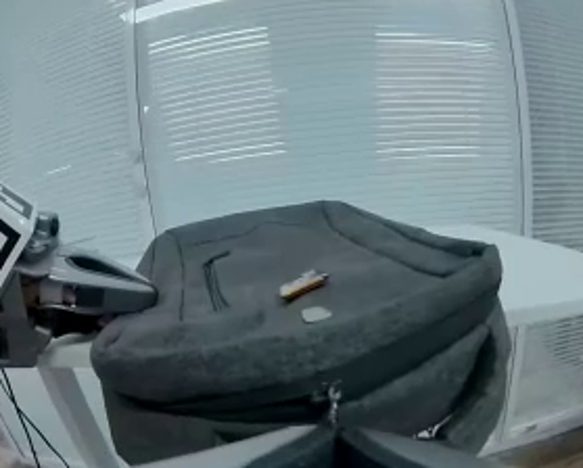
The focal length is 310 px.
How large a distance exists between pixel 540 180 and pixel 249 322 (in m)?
0.99

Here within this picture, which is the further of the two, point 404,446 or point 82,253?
point 82,253

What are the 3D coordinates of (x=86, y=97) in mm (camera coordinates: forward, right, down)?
(871, -625, -421)

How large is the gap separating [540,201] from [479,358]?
36.60 inches

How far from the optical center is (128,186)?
2.913 ft

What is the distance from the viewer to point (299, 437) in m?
0.09

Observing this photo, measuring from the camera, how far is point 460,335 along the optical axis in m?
0.15

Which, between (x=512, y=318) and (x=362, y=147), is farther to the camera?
(x=362, y=147)

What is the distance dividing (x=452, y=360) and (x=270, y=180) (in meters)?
0.76

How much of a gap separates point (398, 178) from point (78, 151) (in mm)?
948

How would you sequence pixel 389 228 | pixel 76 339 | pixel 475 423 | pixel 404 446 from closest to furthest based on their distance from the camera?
pixel 404 446 < pixel 475 423 < pixel 76 339 < pixel 389 228

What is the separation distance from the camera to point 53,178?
0.91 metres

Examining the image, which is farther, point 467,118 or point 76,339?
point 467,118

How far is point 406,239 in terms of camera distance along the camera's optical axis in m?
0.33

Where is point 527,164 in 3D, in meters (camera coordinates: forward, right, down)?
(0.772, 0.683, -0.227)

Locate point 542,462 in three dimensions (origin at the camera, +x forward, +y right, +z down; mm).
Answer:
(769, 929, 854)

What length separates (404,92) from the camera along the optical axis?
80.2cm

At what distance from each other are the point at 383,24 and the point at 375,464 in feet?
3.25

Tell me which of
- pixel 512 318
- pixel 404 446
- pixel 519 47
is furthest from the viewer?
pixel 519 47

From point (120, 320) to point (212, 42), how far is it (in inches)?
32.82

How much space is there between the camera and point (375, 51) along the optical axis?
79.5cm

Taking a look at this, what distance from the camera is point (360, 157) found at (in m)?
0.83

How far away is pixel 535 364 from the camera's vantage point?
86.8 centimetres
